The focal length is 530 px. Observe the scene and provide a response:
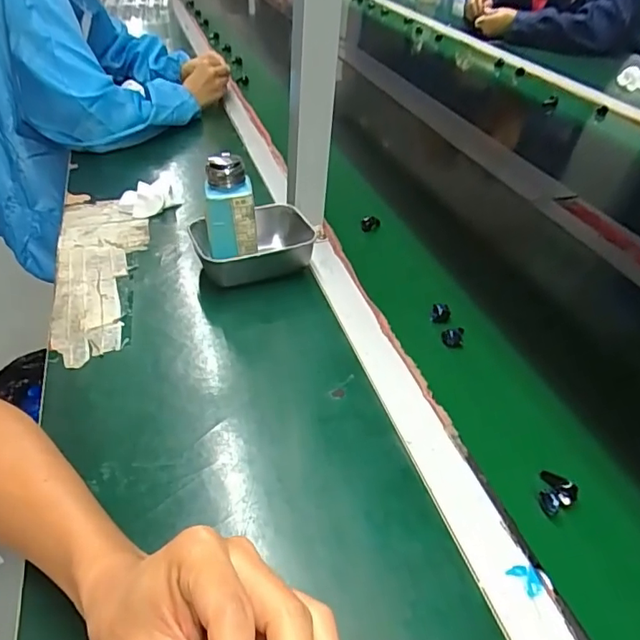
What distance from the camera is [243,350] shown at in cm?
54.4

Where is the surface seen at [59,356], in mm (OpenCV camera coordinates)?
(-260, 36, 503)

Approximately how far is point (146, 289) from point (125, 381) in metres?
0.156

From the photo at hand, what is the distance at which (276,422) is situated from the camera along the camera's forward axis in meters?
0.454

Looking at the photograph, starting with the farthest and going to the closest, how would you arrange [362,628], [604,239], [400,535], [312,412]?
[604,239] → [312,412] → [400,535] → [362,628]

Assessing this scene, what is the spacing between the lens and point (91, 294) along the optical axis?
1.910 feet

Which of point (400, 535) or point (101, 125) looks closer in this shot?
point (400, 535)

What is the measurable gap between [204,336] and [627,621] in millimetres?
421

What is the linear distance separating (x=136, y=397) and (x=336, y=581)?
242 millimetres

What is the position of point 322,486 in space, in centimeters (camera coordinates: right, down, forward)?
(0.2, 13.0, 40.5)

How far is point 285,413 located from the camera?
46.1cm

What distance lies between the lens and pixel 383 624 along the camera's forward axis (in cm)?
32.0

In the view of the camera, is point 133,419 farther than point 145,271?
No

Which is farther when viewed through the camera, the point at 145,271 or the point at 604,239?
the point at 604,239

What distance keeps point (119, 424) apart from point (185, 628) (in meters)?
0.265

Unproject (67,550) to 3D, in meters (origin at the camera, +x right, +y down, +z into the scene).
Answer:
(-0.141, 0.128, 0.269)

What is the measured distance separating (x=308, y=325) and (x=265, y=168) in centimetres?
45.0

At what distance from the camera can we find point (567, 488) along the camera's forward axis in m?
0.404

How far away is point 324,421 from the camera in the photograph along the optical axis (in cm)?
45.9

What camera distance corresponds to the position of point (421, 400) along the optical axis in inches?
18.84

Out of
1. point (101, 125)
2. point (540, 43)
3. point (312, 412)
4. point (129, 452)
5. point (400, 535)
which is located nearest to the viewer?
point (400, 535)

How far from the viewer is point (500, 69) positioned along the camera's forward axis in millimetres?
1447

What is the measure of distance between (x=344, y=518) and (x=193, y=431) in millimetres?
147
